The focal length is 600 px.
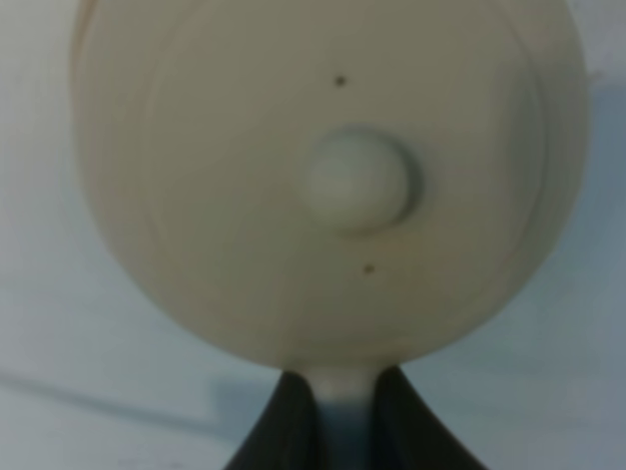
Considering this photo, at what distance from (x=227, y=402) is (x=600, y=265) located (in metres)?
0.103

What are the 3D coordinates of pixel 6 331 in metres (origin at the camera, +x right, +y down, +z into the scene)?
(-0.078, 0.024, 0.153)

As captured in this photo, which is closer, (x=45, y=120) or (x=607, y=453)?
(x=45, y=120)

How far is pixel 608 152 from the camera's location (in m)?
0.145

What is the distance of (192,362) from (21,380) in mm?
45

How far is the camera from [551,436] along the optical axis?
17.1 cm

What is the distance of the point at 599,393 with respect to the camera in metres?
0.168

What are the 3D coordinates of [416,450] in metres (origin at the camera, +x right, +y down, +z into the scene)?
(0.014, 0.030, 0.084)

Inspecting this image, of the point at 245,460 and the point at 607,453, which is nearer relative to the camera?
the point at 245,460

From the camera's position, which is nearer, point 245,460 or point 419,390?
point 245,460

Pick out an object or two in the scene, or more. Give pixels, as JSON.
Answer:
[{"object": "teapot", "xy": [290, 196]}]

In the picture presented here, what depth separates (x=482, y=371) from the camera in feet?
0.534

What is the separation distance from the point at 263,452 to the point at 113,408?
90 millimetres

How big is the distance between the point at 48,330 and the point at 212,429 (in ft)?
0.165

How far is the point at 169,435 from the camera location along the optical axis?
6.50 inches

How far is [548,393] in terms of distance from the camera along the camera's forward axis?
167mm

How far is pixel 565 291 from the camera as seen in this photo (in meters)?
0.157

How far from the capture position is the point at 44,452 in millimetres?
165
